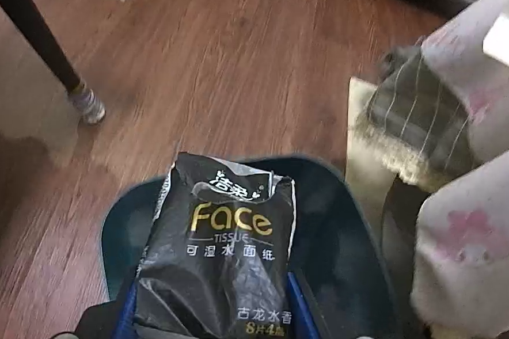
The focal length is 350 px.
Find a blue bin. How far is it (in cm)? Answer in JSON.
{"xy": [356, 231], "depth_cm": 30.0}
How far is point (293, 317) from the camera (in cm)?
10.1
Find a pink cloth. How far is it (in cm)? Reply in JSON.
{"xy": [500, 243], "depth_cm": 18.9}
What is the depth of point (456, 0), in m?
0.84
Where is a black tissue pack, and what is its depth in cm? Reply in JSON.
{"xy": [220, 260], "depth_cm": 11.1}
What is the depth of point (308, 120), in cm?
68.5
